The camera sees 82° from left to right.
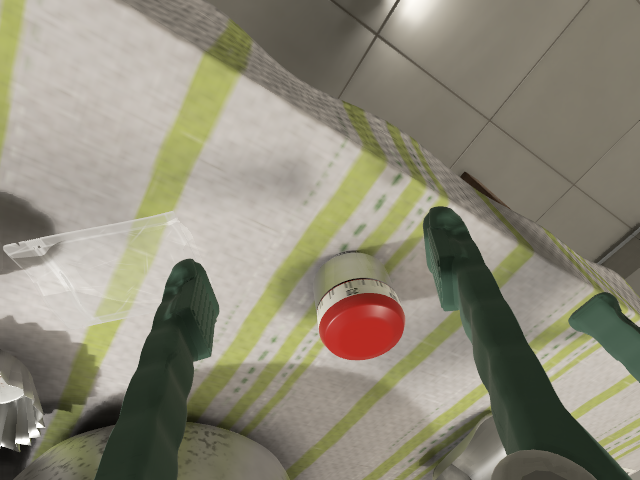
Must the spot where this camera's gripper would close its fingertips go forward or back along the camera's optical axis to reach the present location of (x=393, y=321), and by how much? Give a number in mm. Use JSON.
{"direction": "forward", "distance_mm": 73}

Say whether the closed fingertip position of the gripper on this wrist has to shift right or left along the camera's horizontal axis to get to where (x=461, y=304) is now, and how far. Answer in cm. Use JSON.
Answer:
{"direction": "right", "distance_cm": 4.9}

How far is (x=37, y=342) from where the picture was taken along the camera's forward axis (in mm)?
305

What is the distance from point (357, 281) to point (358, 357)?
0.184 feet

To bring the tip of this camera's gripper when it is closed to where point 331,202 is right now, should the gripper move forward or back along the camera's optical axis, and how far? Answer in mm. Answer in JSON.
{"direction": "forward", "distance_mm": 86}

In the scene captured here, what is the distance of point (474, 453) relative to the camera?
0.48m

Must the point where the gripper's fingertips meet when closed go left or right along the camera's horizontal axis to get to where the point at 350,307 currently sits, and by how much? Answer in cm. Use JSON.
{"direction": "right", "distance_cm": 2.2}

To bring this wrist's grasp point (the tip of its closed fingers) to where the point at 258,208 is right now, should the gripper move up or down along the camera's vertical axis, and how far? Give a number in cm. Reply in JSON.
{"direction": "up", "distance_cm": 3.4}

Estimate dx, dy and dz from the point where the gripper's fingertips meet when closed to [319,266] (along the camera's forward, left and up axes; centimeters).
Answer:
(11.7, -0.1, -0.9)

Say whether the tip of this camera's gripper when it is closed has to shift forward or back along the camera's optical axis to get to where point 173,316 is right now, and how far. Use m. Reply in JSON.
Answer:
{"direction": "back", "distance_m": 0.037}

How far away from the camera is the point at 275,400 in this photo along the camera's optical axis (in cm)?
38.4

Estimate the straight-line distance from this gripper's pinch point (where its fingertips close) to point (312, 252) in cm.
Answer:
10.9

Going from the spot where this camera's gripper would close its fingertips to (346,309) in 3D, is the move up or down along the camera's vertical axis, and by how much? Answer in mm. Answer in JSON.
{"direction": "down", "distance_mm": 34}

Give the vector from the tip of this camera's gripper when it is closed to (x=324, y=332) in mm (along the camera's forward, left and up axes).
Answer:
(76, -5, -52)

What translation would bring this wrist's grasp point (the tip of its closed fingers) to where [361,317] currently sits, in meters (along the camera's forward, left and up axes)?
(0.066, -0.029, -0.039)

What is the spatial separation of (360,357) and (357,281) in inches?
2.22

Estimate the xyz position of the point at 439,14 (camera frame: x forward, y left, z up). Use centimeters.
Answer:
(87.8, -28.5, 53.7)

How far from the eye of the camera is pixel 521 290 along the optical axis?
0.33 meters

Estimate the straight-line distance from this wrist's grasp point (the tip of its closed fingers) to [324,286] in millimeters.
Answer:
96

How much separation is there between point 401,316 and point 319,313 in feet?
0.19
